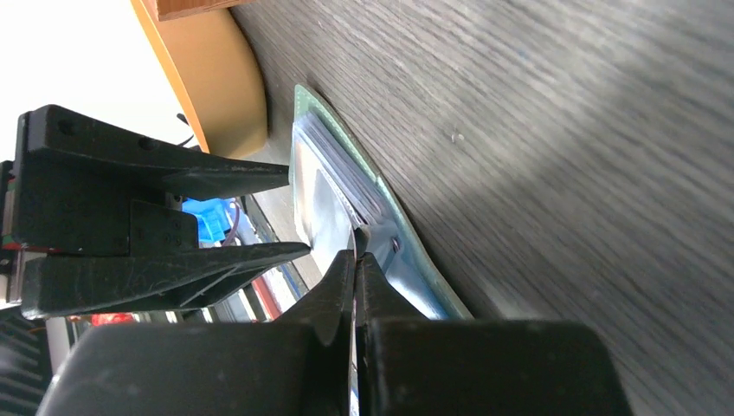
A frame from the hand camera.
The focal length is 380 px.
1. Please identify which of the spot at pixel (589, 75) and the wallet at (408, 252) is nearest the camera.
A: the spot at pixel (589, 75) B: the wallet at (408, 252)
A: the spot at pixel (589, 75)
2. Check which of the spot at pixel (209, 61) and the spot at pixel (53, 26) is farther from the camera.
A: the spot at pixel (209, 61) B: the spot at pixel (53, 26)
B: the spot at pixel (53, 26)
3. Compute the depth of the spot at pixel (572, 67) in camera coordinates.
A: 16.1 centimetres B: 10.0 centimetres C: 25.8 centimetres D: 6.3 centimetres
D: 6.3 centimetres
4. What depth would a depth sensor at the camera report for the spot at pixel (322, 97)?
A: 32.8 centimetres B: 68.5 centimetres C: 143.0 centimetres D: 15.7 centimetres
D: 15.7 centimetres
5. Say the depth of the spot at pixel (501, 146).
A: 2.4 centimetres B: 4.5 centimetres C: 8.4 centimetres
C: 8.4 centimetres
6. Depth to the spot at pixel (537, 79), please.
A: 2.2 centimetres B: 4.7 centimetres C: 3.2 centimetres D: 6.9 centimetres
D: 6.9 centimetres
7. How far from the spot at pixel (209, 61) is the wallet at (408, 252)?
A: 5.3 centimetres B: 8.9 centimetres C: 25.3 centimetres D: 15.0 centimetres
D: 15.0 centimetres
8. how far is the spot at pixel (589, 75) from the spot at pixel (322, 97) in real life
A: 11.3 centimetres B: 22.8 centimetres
A: 11.3 centimetres
